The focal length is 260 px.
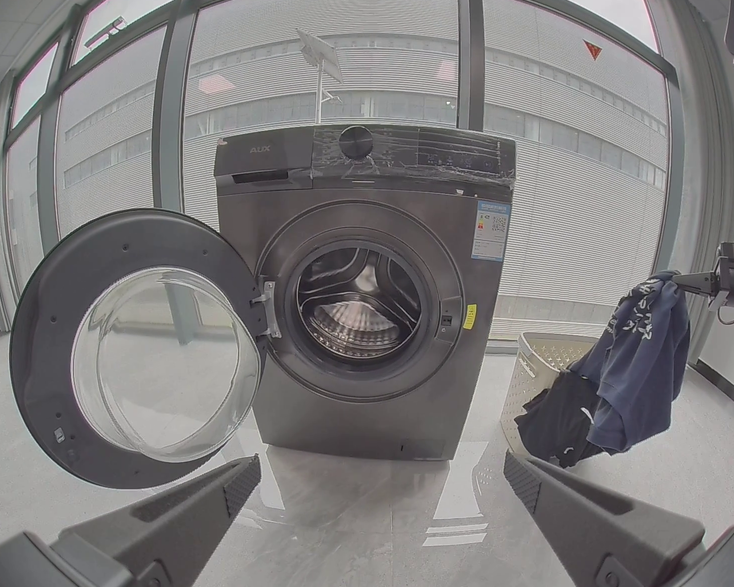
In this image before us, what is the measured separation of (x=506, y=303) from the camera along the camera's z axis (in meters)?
1.308

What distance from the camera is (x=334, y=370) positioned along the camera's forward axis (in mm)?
590

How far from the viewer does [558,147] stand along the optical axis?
40.84 inches

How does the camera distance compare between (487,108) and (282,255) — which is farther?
(487,108)

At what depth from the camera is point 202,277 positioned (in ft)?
1.265

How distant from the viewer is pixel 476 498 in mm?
530

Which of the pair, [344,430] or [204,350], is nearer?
[204,350]

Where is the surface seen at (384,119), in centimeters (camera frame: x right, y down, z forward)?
(7.3, -79.9, 107.9)

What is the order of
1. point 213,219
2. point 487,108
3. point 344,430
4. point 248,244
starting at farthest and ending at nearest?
point 213,219, point 487,108, point 344,430, point 248,244

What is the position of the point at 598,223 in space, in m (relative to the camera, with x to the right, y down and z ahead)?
(1.281, -0.436, 1.133)

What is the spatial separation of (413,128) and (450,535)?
87.5cm

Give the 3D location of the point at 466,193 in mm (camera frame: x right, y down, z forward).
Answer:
(178, -186, 444)

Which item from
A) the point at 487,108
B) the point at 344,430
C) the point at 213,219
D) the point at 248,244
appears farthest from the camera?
the point at 213,219

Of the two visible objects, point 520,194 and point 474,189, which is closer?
point 474,189

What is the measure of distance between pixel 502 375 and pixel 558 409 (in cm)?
62.4

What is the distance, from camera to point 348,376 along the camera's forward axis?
0.587 meters

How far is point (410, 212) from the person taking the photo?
466 mm

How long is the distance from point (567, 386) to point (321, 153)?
750mm

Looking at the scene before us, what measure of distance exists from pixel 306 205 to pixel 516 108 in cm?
121.3

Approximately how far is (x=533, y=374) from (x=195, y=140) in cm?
180.6

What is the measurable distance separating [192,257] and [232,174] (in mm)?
201

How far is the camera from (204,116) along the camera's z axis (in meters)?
1.110

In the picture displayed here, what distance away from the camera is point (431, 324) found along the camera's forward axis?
20.97 inches
